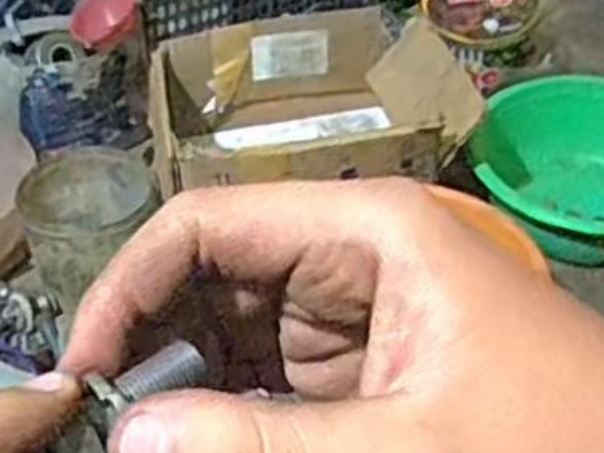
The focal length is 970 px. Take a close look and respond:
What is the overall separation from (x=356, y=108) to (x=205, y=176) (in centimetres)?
27.6

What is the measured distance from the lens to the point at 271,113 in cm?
113.5

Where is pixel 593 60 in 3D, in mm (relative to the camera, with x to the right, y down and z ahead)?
(405, -231, 1377)

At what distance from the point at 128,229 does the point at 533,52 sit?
1.748 feet

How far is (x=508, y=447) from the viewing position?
20.0cm

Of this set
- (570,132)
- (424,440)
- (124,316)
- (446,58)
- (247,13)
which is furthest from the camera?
(247,13)

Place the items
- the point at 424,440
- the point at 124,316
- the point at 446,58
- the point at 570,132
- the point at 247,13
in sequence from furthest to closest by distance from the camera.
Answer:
the point at 247,13 > the point at 570,132 > the point at 446,58 > the point at 124,316 > the point at 424,440

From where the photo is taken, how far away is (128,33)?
3.722 ft

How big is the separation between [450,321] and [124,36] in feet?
3.229

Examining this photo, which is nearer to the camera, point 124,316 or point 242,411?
point 242,411

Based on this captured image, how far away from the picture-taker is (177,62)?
1084mm

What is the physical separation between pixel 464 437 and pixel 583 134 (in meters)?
1.015

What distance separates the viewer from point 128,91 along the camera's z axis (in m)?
1.171

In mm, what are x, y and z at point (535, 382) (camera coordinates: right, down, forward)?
(49, 33, 207)

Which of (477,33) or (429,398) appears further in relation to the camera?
(477,33)

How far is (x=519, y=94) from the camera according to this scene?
1.148 meters

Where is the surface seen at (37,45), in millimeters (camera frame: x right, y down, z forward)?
(-300, -205, 1096)

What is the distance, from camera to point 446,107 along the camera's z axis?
1045 millimetres

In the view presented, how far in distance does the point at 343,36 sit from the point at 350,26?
1.3 cm

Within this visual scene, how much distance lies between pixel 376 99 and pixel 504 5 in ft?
0.650

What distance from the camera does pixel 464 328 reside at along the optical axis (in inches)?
8.25

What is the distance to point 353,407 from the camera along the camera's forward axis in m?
0.202

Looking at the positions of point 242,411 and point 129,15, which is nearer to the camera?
point 242,411
